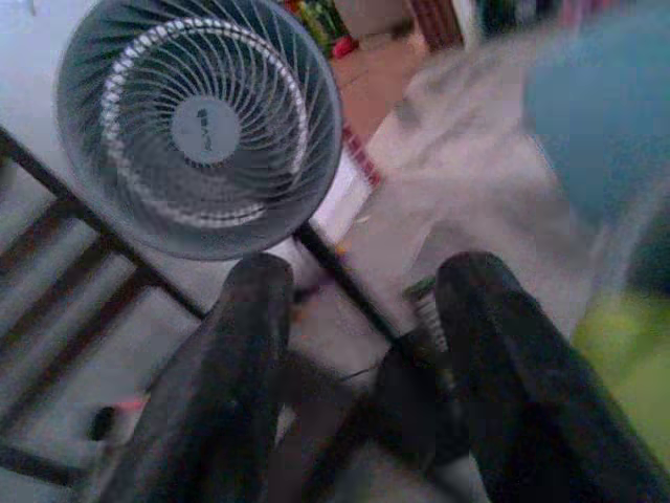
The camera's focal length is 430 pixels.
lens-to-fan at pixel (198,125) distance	468mm
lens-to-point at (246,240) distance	508mm
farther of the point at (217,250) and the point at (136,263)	The point at (136,263)
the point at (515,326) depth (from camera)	70mm
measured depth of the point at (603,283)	226mm
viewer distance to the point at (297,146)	482mm
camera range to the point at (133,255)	941mm
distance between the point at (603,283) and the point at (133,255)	937mm
